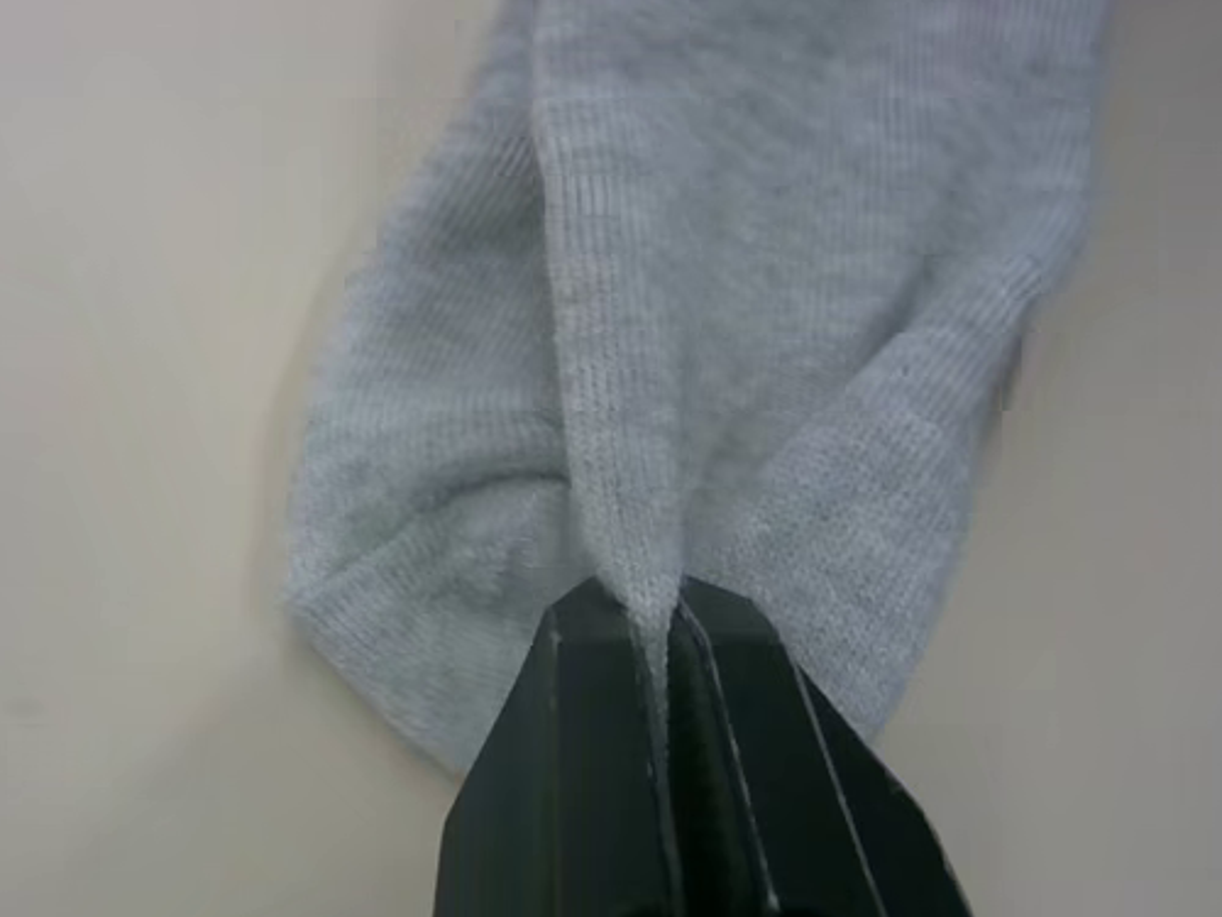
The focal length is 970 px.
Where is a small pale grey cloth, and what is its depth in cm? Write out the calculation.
Position in the image: (687, 309)
Opposite edges: (397, 208), (984, 432)
Span in the image = sqrt((984 - 397)^2 + (432 - 208)^2) = 628 px
Actual span: about 6.9 cm
Distance from the camera = focal length * actual span / span in the image = 970 * 6.9 / 628 = 10.7 cm
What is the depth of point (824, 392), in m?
0.105
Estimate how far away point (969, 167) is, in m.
0.109
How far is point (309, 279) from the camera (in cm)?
11.7
